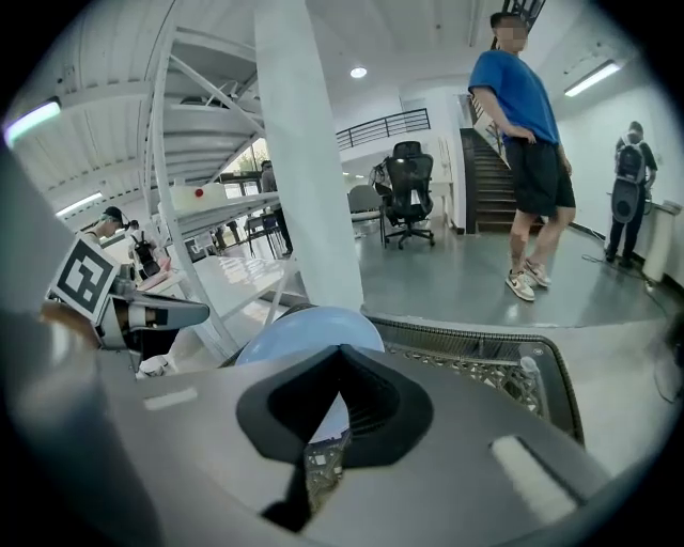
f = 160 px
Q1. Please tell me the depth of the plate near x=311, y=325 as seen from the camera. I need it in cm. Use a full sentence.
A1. From the viewpoint of this photo, the plate near x=311, y=325 is 33.0cm away.

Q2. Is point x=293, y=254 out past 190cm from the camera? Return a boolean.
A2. false

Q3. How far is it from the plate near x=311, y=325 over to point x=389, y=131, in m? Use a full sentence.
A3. The estimated distance from point x=389, y=131 to the plate near x=311, y=325 is 6.405m.

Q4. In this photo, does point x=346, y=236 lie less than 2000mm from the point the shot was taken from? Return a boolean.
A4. true

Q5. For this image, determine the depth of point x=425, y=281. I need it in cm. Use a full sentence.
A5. The z-distance from the camera to point x=425, y=281 is 113.2cm.

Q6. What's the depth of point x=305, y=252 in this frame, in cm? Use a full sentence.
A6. In this image, the depth of point x=305, y=252 is roughly 71.9cm.

